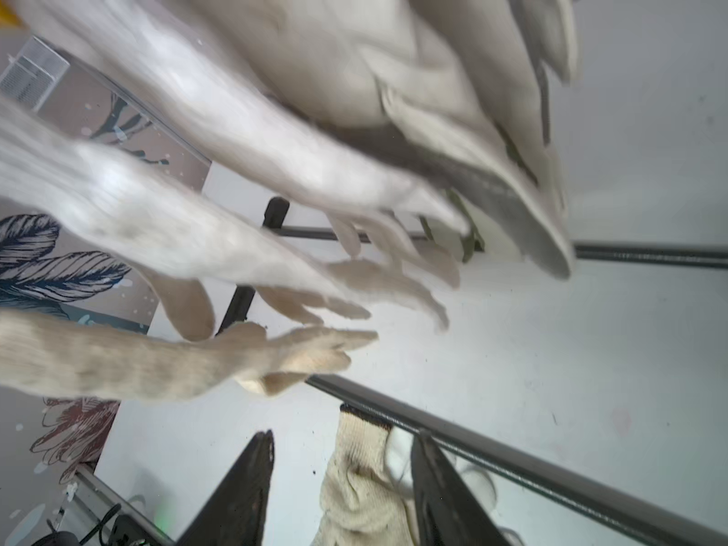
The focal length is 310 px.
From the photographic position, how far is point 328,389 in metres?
0.358

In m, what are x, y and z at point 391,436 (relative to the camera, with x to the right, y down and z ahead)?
(0.027, 0.154, 0.316)

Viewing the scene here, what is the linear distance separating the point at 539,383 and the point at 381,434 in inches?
5.98

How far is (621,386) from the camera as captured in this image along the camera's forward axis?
258mm

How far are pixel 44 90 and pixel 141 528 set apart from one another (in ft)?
2.338

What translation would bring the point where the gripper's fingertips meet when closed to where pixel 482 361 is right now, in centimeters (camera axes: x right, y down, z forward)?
(12.0, 2.9, 21.3)

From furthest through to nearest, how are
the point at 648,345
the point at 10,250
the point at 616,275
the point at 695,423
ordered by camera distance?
the point at 10,250 > the point at 616,275 > the point at 648,345 > the point at 695,423

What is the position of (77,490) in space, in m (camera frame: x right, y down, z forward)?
(-0.552, 0.390, 0.545)

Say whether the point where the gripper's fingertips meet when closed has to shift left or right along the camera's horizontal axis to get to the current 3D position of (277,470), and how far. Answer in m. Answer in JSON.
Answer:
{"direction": "left", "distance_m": 0.098}

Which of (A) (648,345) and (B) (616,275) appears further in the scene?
(B) (616,275)

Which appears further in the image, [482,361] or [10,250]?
[10,250]

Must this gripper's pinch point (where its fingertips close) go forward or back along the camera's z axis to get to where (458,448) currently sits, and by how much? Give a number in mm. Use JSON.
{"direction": "forward", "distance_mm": 188}

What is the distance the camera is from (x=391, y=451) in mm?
312

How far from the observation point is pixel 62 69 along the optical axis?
0.512 meters

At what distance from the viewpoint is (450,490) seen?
0.066m

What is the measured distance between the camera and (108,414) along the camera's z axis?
618 millimetres

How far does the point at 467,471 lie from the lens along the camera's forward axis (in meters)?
0.278

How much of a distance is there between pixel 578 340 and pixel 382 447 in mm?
199

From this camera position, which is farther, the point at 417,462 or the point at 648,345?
the point at 648,345

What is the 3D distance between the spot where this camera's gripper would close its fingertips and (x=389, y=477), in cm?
25.0

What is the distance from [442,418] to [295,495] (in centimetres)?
18.8

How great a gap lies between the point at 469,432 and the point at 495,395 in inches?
1.55

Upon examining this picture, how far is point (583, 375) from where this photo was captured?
0.271m

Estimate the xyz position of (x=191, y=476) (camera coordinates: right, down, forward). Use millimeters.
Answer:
(-252, 276, 427)

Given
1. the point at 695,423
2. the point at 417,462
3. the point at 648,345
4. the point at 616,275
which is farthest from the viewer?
the point at 616,275

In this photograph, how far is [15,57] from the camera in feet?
1.668

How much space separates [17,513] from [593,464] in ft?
2.875
